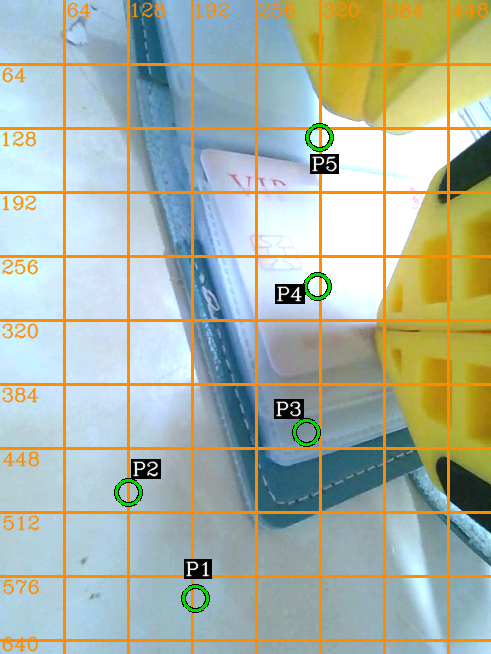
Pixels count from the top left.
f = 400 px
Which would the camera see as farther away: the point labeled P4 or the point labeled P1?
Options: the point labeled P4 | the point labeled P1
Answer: the point labeled P4
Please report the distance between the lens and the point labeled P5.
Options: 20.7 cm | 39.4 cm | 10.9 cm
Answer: 10.9 cm
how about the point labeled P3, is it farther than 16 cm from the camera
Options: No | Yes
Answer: No
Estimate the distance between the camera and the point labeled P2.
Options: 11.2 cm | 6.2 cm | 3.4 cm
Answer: 6.2 cm
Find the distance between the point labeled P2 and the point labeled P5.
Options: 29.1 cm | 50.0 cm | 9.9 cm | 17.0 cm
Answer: 9.9 cm
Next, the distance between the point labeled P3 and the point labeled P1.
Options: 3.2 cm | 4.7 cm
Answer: 3.2 cm
